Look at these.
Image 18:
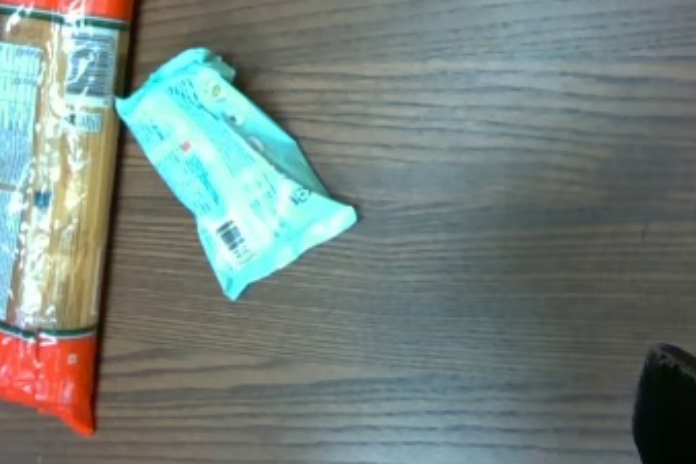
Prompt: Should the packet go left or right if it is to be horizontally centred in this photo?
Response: Right

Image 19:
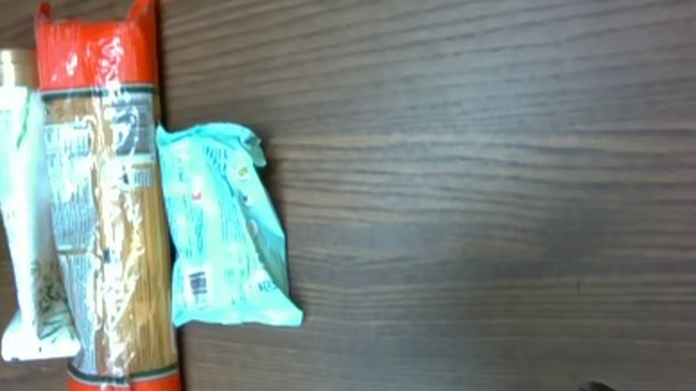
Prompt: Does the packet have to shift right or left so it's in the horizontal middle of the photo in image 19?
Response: Right

